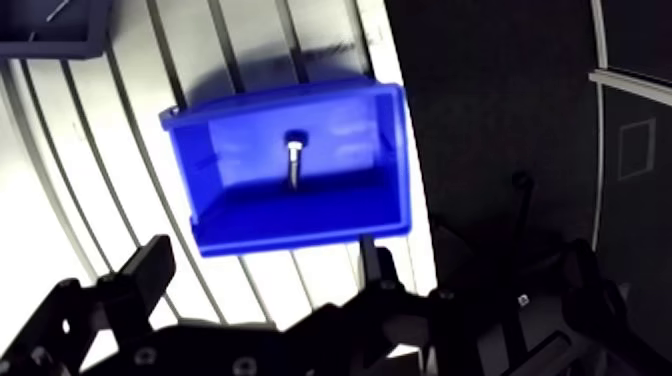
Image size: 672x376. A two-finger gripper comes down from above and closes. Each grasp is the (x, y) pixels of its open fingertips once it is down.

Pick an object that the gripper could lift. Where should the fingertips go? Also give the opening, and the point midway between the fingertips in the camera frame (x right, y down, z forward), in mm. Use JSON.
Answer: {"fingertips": [[267, 145], [329, 137]], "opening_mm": 49, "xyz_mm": [-27, -45, 300]}

